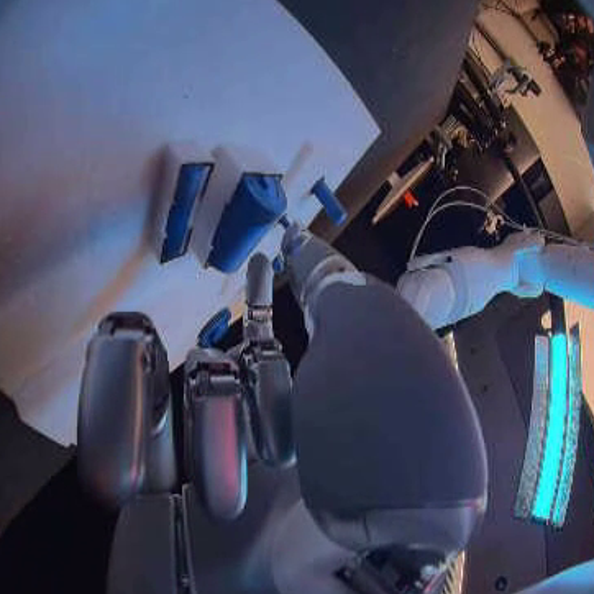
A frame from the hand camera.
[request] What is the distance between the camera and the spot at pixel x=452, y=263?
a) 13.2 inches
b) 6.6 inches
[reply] a)
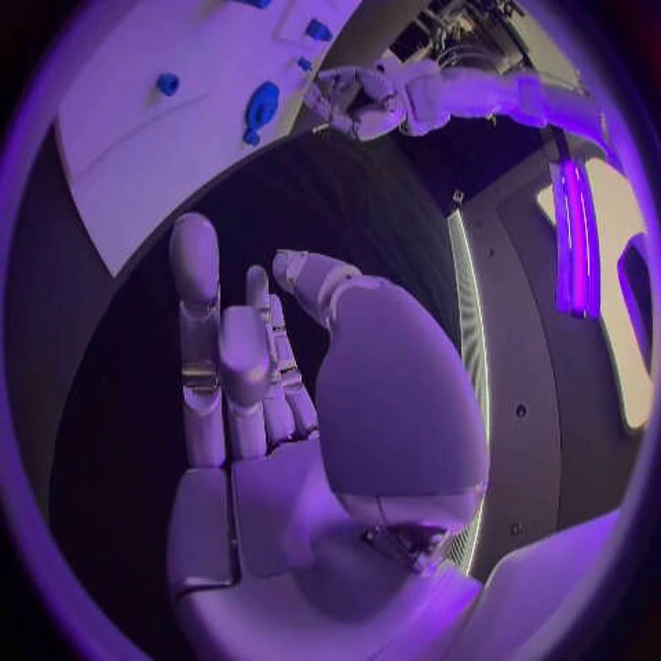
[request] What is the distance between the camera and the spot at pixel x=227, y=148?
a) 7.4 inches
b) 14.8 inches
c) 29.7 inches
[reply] a)
